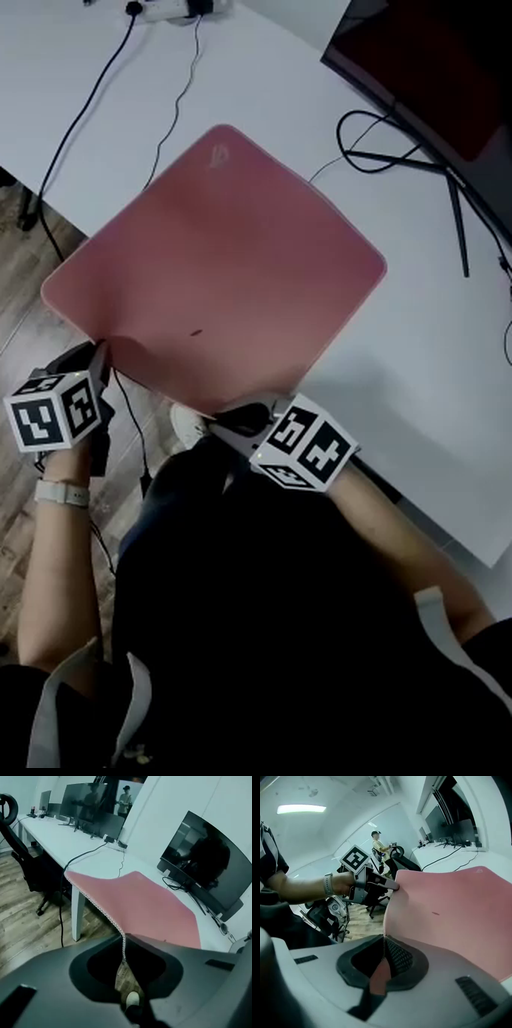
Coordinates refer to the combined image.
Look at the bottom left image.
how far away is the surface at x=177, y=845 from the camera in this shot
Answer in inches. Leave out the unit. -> 18.2
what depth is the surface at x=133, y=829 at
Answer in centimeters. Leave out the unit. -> 67.3
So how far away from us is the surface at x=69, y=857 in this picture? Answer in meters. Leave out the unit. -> 0.303
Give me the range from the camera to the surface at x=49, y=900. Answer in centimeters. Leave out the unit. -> 86.4
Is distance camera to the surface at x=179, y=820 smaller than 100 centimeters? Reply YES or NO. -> YES.
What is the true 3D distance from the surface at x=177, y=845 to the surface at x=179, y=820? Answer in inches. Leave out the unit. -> 12.0
